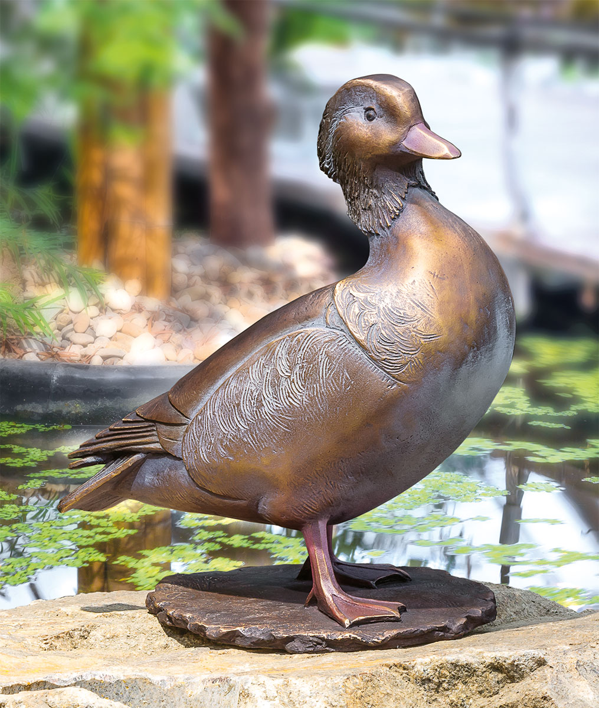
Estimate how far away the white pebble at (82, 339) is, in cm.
419.9
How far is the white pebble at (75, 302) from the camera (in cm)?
434.8
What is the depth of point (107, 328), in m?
4.266
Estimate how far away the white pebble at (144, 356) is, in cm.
414.8
